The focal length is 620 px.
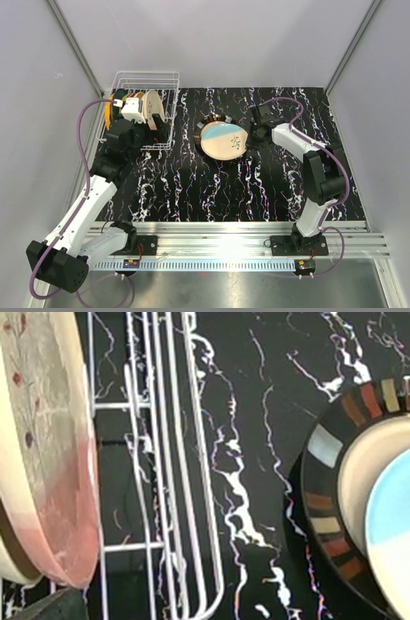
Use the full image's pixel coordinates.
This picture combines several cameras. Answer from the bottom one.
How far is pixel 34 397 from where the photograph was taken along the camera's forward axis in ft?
1.033

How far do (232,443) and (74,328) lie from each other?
141 mm

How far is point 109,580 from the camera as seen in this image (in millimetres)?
418

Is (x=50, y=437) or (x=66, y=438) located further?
(x=66, y=438)

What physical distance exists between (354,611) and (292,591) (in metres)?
0.047

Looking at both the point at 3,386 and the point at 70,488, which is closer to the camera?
the point at 3,386

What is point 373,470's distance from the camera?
18.61 inches

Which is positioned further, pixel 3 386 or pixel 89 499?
pixel 89 499

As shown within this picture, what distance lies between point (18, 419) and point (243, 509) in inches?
8.53

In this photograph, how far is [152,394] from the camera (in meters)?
0.491

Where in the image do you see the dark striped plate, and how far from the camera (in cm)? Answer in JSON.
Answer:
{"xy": [333, 467], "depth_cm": 46.1}

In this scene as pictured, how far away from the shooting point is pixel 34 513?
0.264 metres

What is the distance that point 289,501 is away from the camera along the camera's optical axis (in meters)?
0.465

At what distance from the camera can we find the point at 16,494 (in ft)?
0.849

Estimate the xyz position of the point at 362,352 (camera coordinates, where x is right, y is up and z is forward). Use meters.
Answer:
(0.140, 0.100, 0.549)

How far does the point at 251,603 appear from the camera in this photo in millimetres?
421

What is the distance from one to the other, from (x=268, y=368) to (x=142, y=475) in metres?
0.147

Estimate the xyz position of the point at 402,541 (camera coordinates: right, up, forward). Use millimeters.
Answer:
(139, -52, 423)
